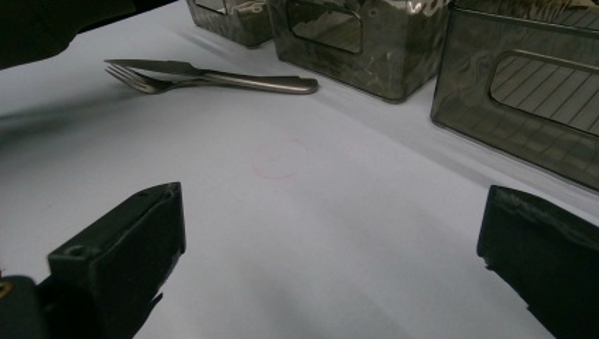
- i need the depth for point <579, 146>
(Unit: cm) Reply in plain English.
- Approximately 15.6 cm.
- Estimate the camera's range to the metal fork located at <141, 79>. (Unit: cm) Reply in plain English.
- That's 30.7 cm.
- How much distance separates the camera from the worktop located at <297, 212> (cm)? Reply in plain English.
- Its depth is about 17.7 cm.
